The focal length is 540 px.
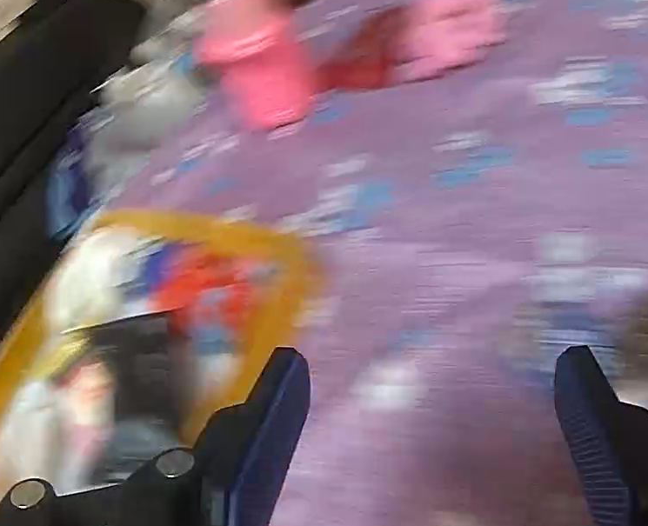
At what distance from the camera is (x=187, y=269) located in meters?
0.37

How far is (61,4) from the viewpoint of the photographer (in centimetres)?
121.8

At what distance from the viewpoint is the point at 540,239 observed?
312mm

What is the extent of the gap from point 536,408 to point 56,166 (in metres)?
1.19

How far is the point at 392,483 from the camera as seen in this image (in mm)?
250

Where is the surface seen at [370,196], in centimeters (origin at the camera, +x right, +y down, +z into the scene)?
(3.4, -4.9, 39.3)

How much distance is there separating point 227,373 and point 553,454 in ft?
0.60

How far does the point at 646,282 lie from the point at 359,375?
172mm

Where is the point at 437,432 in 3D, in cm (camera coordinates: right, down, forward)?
(5.5, 8.7, 25.9)

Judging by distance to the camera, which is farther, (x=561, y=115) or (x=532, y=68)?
(x=532, y=68)

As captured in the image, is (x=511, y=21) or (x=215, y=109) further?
(x=215, y=109)

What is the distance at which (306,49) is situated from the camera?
59.4cm

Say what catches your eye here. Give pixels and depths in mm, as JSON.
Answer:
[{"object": "tray", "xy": [292, 276], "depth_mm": 335}]

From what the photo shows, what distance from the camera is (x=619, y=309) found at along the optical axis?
259 mm

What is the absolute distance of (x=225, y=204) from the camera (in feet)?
1.48

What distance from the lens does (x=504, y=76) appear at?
1.425ft

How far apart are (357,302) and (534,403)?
12.7cm

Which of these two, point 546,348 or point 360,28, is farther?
point 360,28
